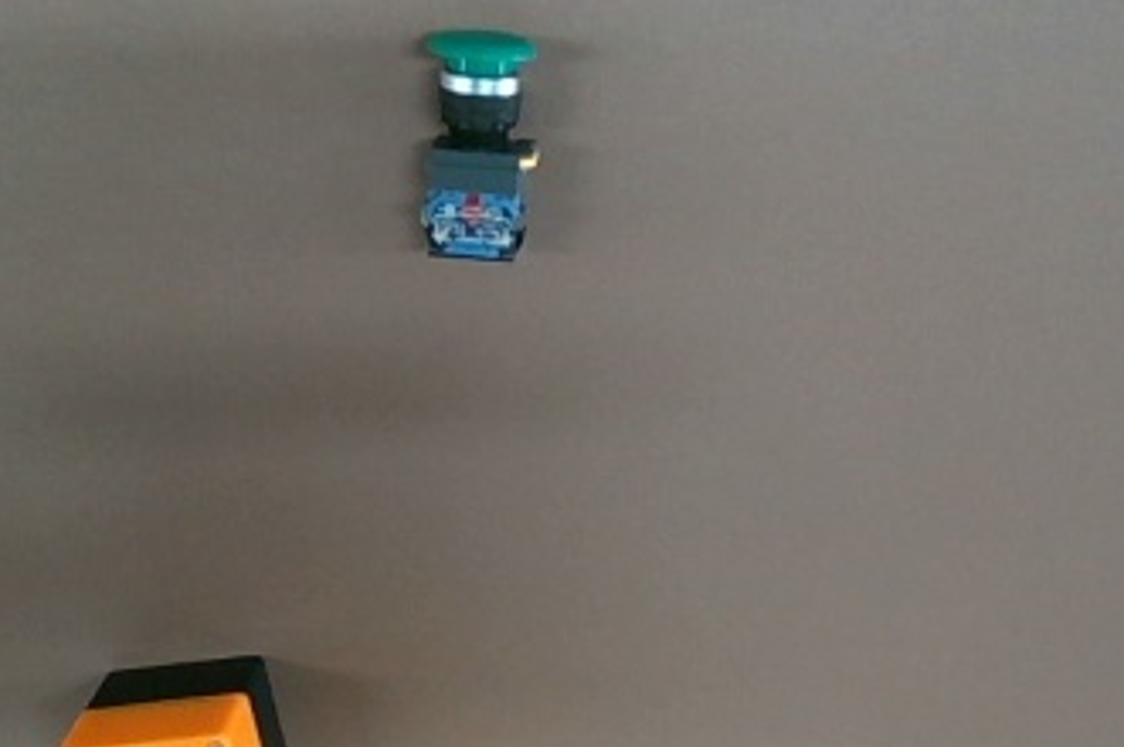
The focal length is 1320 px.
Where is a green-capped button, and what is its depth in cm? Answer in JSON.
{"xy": [470, 52], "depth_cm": 45.2}
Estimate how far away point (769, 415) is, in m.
0.54
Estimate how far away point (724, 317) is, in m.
0.52
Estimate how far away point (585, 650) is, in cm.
57.5
